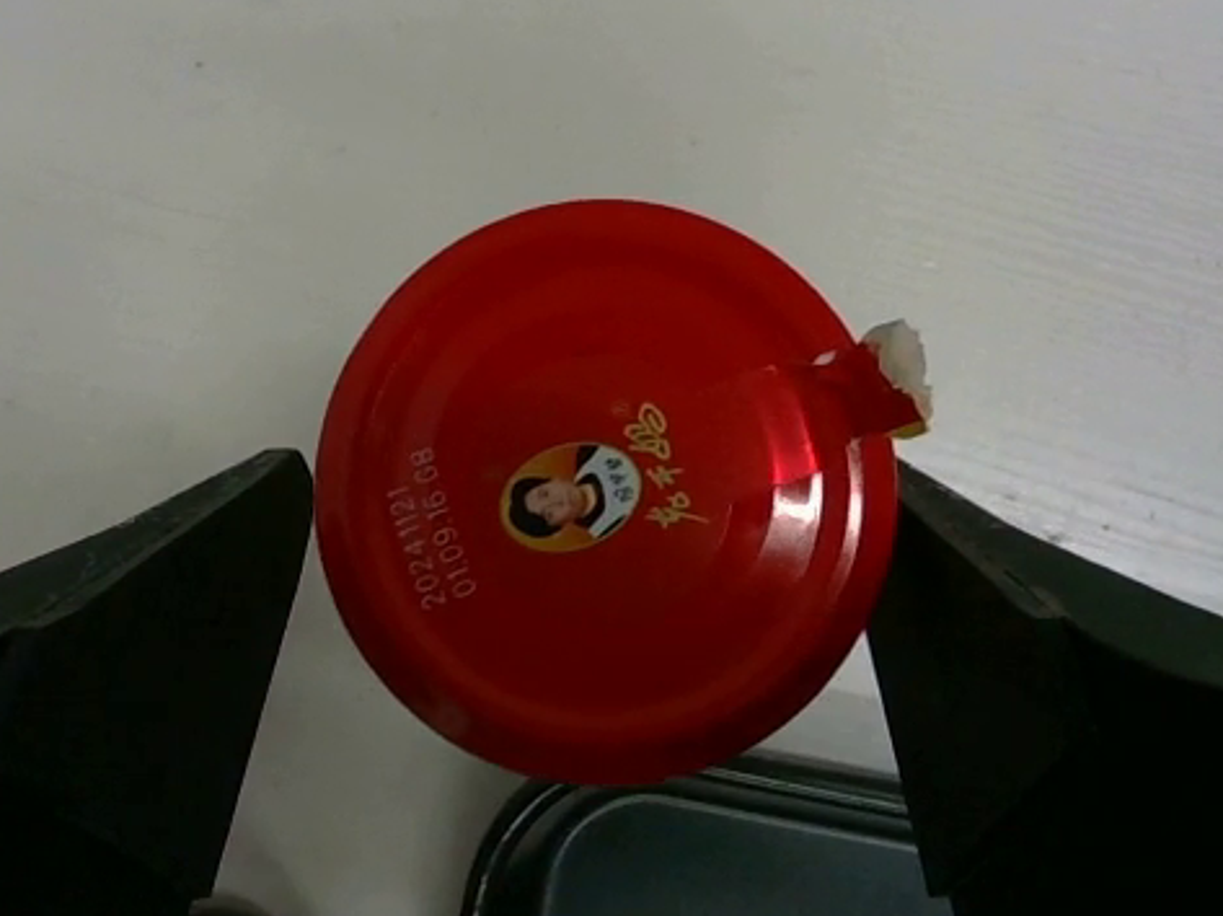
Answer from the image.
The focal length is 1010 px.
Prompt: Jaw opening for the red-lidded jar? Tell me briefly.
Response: 6.5 cm, roughly.

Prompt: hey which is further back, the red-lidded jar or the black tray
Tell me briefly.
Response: The black tray is farther.

